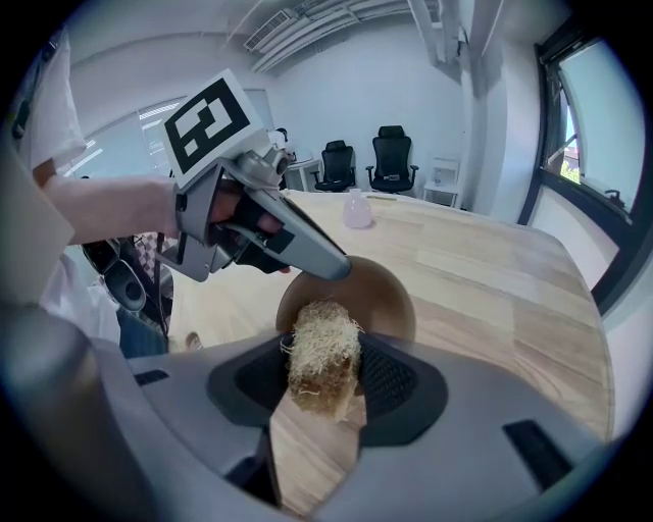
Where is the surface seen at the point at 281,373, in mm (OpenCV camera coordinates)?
(-25, 64, 71)

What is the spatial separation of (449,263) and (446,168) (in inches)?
83.58

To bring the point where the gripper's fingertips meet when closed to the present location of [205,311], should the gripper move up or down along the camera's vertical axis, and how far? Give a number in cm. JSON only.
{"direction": "down", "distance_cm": 5.0}

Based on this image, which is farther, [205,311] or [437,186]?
[437,186]

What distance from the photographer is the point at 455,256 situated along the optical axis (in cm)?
25.1

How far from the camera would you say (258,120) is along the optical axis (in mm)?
64

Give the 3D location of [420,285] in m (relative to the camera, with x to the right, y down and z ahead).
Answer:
(0.148, 0.045, 0.218)

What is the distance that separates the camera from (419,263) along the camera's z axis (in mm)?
255

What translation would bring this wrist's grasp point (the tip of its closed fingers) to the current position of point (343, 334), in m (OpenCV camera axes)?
(0.017, -0.007, -0.021)

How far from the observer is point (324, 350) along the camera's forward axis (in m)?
0.076

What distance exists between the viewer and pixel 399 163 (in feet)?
5.776

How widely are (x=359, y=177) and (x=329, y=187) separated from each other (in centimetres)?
63.5

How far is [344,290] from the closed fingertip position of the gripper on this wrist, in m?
0.048

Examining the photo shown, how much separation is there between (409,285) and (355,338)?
17.8 cm

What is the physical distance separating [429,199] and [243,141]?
2.281 metres

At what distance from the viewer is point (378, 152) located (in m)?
1.800

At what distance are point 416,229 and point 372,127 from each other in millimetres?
2314

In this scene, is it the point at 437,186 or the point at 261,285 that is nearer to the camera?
the point at 261,285

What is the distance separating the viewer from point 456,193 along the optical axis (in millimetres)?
1378

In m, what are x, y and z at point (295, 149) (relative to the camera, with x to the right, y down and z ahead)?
(-0.623, -2.126, 2.615)

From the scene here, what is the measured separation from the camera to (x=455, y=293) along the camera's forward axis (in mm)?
194

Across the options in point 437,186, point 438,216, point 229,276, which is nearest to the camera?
point 229,276

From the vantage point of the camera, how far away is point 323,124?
81.59 inches

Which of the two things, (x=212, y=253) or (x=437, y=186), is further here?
(x=437, y=186)

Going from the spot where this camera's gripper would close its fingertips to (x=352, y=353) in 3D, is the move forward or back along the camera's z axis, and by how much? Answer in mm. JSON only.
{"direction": "back", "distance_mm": 28}

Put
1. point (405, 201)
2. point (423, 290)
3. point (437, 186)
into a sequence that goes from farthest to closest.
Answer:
point (437, 186) → point (405, 201) → point (423, 290)

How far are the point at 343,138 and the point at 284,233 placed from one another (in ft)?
8.936
